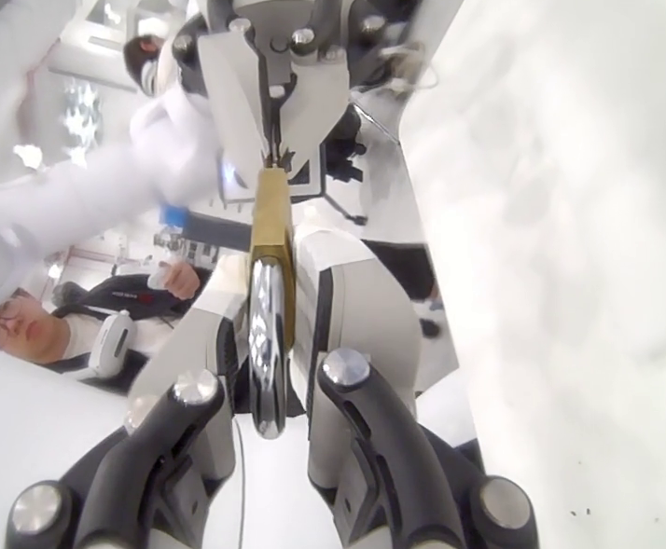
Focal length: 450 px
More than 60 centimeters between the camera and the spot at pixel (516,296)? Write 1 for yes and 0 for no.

0

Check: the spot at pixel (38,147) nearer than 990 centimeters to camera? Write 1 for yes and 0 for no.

1

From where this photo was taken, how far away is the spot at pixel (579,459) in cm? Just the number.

24.8

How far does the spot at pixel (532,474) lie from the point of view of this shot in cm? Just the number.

27.5

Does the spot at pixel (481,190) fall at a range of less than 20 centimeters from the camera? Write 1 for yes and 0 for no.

0

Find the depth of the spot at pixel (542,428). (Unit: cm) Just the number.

27.5

